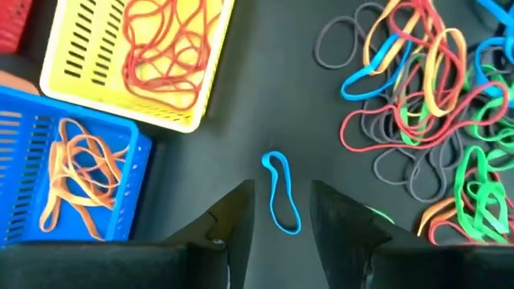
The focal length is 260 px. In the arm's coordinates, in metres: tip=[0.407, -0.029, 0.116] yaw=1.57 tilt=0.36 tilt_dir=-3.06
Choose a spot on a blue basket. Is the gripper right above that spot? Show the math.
Blue basket: pixel (23, 152)
Going straight down, the gripper lands at: (276, 170)
Gap right in the image ≈ -0.207 m
Gap up in the image ≈ 0.018 m
Image right, in the arm's axes = (cos(yaw), sin(yaw)) = (cos(1.57), sin(1.57)) = (0.001, 1.000)
Image up, in the arm's axes = (-sin(yaw), cos(yaw)) = (-1.000, 0.001)
Move = gap right · image right + gap up · image up = -0.207 · (0.001, 1.000) + 0.018 · (-1.000, 0.001) = (-0.018, -0.207) m
Goal = tip + move = (0.407, -0.029) + (-0.018, -0.207) = (0.389, -0.236) m
Length of the move = √((-0.018)² + (-0.207)²) = 0.208 m
Lined up (within 0.02 m)? 0.208 ≥ 0.02, so no
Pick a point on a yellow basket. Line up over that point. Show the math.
Yellow basket: pixel (105, 59)
Going straight down, the gripper lands at: (276, 170)
Gap right in the image ≈ -0.144 m
Gap up in the image ≈ 0.097 m
Image right, in the arm's axes = (cos(yaw), sin(yaw)) = (cos(1.57), sin(1.57)) = (0.001, 1.000)
Image up, in the arm's axes = (-sin(yaw), cos(yaw)) = (-1.000, 0.001)
Move = gap right · image right + gap up · image up = -0.144 · (0.001, 1.000) + 0.097 · (-1.000, 0.001) = (-0.097, -0.144) m
Goal = tip + move = (0.407, -0.029) + (-0.097, -0.144) = (0.310, -0.173) m
Length of the move = √((-0.097)² + (-0.144)²) = 0.174 m
Lined up already (within 0.02 m)? 0.174 ≥ 0.02, so no
